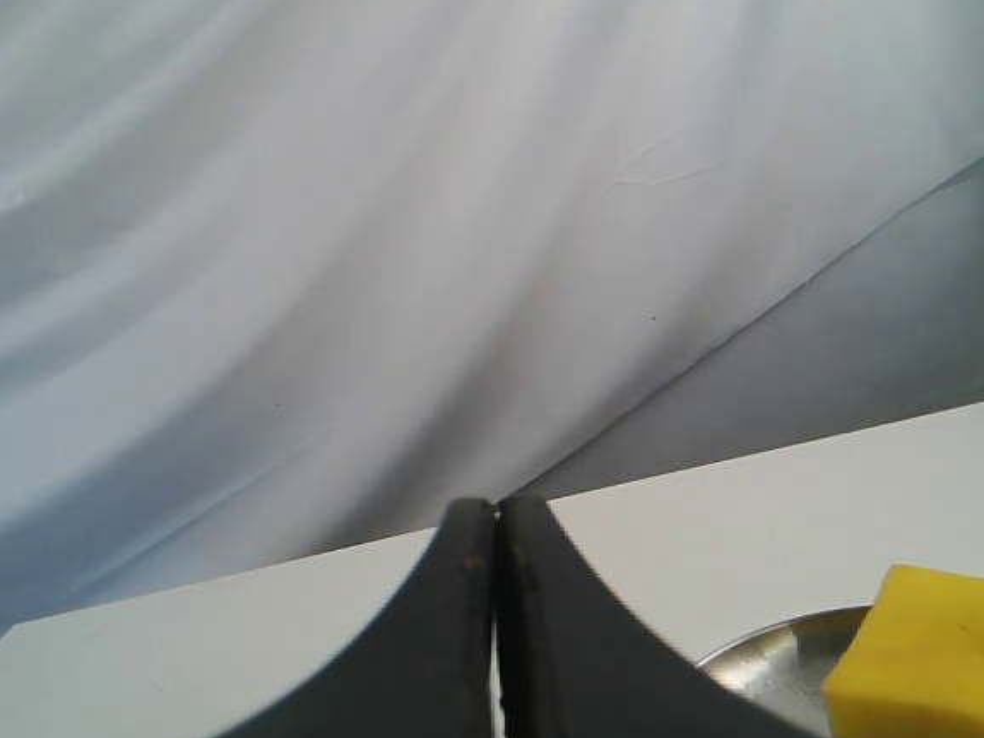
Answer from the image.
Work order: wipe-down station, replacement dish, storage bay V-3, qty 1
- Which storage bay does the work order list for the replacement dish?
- Bay V-3
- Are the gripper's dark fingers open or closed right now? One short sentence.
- The gripper fingers are closed, or very nearly so.
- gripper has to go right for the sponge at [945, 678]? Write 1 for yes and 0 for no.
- 1
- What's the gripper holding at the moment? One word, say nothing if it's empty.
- Nothing
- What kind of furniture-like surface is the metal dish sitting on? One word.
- Table
